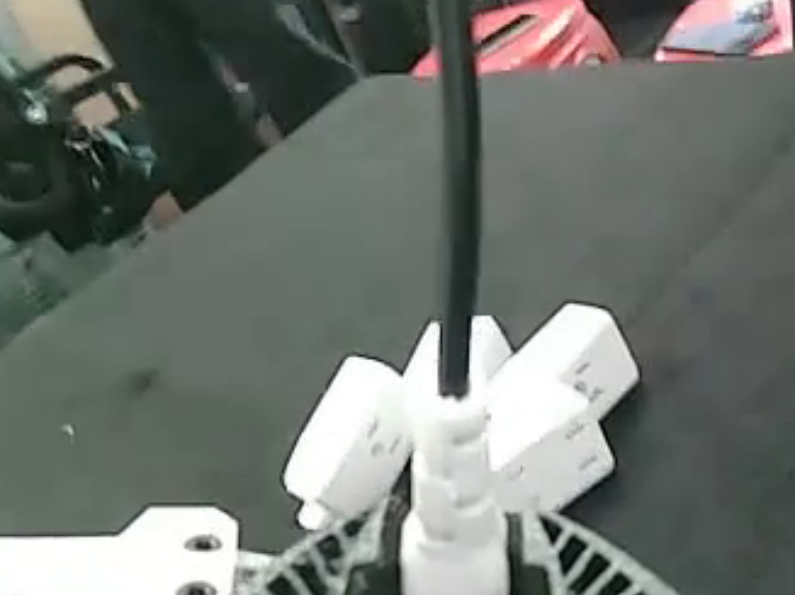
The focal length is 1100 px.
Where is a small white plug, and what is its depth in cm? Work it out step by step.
Pixel: (582, 353)
Endpoints: (534, 335), (608, 408)
Apparent size = sqrt((608 - 534)^2 + (408 - 335)^2) = 104 px
Real size ≈ 3.3 cm
Depth = focal length * real size / apparent size = 1100 * 3.3 / 104 = 34.9 cm
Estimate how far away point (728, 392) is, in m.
0.34
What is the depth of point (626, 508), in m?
0.31
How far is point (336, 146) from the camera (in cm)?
63.7
